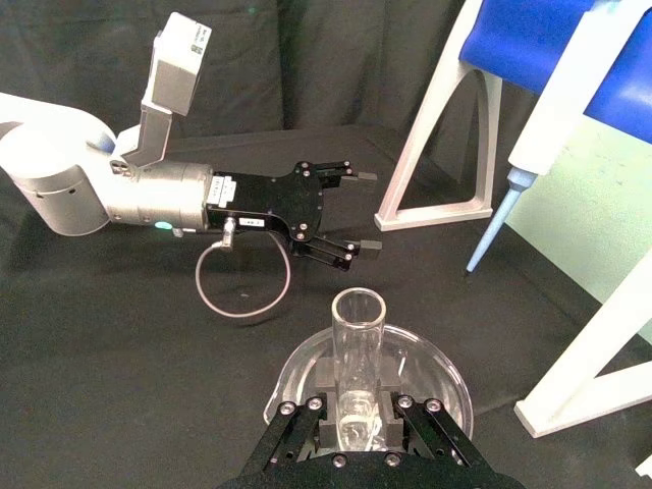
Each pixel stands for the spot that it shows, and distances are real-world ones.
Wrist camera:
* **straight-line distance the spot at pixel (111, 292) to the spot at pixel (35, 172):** 15.4 centimeters.
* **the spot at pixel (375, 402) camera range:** 14.5 centimeters.
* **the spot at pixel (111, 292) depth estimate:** 40.4 centimeters.
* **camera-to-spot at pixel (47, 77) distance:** 61.3 centimeters.
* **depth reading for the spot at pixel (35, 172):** 28.8 centimeters.
